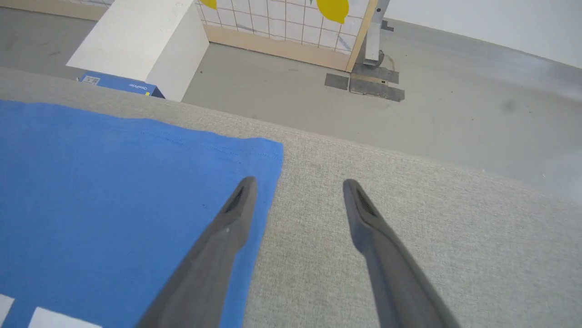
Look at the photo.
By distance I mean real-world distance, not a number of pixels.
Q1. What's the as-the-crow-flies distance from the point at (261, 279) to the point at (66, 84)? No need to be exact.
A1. 32 cm.

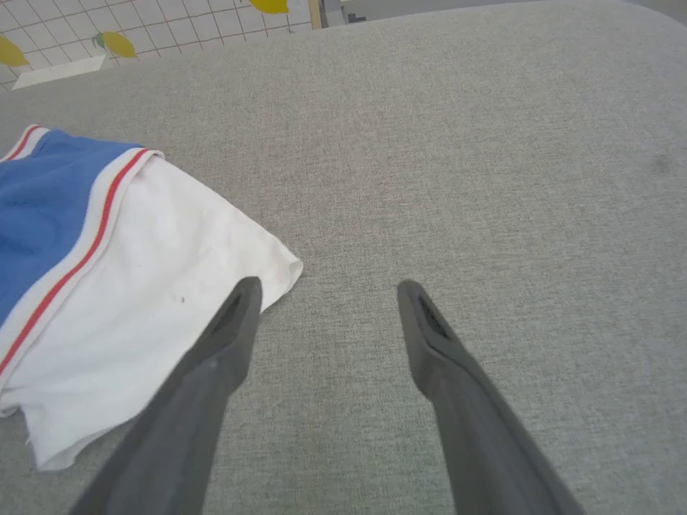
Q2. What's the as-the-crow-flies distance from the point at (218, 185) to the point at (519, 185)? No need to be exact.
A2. 17 cm.

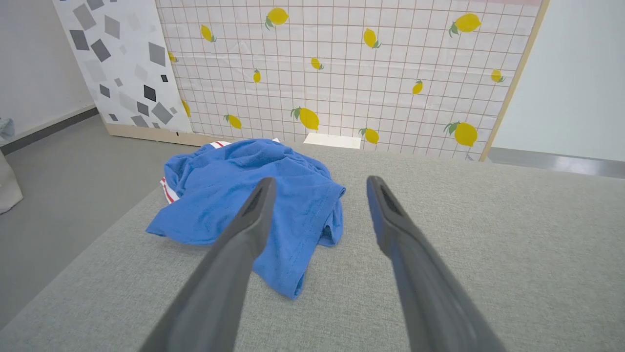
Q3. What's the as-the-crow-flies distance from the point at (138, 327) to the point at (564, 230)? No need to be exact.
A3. 46 cm.

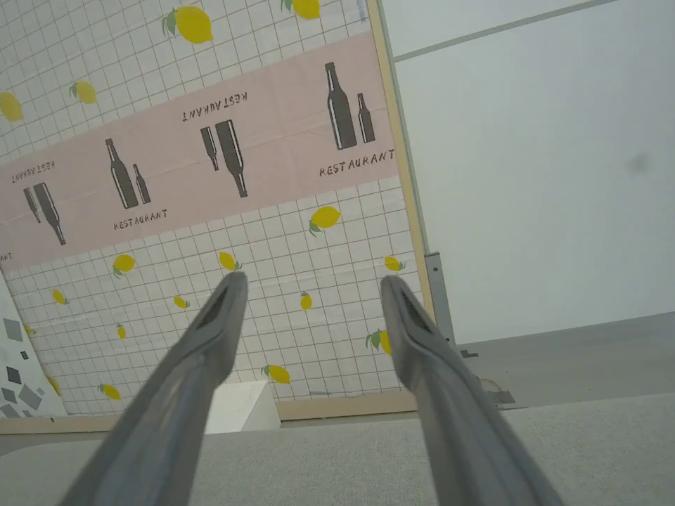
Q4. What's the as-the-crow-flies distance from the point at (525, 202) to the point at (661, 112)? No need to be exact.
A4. 37 cm.

